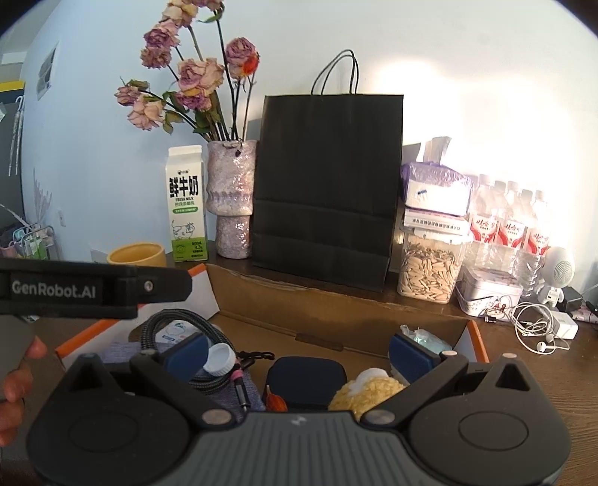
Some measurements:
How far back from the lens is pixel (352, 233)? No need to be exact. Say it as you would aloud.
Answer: forty-five centimetres
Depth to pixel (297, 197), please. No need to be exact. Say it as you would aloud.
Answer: forty-seven centimetres
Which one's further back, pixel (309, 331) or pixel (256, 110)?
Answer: pixel (256, 110)
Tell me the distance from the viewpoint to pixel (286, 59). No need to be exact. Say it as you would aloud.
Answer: forty-seven centimetres
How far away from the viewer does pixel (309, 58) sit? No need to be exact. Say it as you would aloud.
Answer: forty-six centimetres
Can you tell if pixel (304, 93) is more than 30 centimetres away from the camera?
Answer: yes
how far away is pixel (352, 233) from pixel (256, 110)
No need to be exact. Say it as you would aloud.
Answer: thirty-six centimetres
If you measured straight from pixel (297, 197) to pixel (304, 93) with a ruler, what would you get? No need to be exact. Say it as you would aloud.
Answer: twenty-four centimetres
